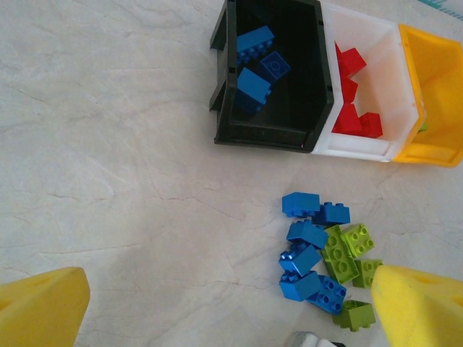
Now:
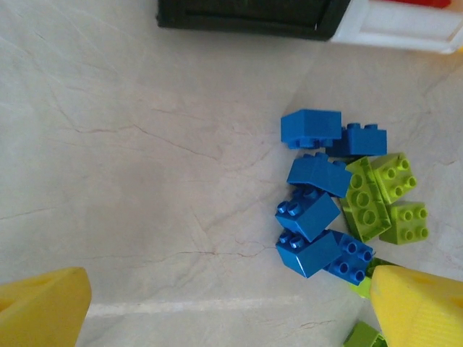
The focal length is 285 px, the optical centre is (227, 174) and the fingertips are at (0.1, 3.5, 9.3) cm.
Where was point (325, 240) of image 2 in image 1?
[312, 276]
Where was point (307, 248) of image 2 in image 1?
[300, 280]
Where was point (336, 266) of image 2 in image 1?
[321, 297]
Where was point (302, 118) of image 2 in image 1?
[295, 197]
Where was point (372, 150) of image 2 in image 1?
[340, 219]
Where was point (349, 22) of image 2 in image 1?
[321, 144]
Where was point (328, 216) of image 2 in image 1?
[313, 260]
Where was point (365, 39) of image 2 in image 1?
[332, 152]
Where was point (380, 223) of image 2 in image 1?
[351, 271]
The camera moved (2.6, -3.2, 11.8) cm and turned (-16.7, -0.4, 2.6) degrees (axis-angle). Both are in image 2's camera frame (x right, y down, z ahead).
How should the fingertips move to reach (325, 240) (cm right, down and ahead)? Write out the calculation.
Same point in image 1: (312, 276)
Lens distortion: small
Without the rotation = (312, 276) rotated by (16.7, 0.4, -2.6) degrees = (312, 185)
Shift in y = 185 - 240 = -55 px
Pixels from centre = 185 - 174 = 11 px
Depth = (focal length * move down - pixels from centre * move ahead) / shift = (285 * (-3.2) - 11 * 11.8) / (-55) = (-912 - 129.8) / (-55) = -1041.8 / (-55) = 18.9 cm
Right of the camera = (x - centre x) * depth / focal length = (325 - 227) * 18.9 / 285 = 6.5 cm
Down from the camera = (y - centre y) * depth / focal length = (240 - 174) * 18.9 / 285 = 4.4 cm
Offset = (right, down, depth) - fingertips = (6.5, 4.4, 18.9) - (0.1, 3.5, 9.3) = (6.4, 0.9, 9.6) cm
Is that point where the fingertips would close? no
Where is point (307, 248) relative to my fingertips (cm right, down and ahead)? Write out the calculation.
Same point in image 1: (300, 280)
Lens distortion: small
Without the rotation = (300, 280) rotated by (16.7, 0.4, -2.6) degrees = (300, 189)
Shift in y = 189 - 248 = -59 px
Pixels from centre = 189 - 174 = 15 px
Depth = (focal length * move down - pixels from centre * move ahead) / shift = (285 * (-3.2) - 15 * 11.8) / (-59) = (-912 - 177) / (-59) = -1089 / (-59) = 18.5 cm
Right of the camera = (x - centre x) * depth / focal length = (307 - 227) * 18.5 / 285 = 5.2 cm
Down from the camera = (y - centre y) * depth / focal length = (248 - 174) * 18.5 / 285 = 4.8 cm
Offset = (right, down, depth) - fingertips = (5.2, 4.8, 18.5) - (0.1, 3.5, 9.3) = (5.1, 1.3, 9.2) cm
Is that point where the fingertips would close? no
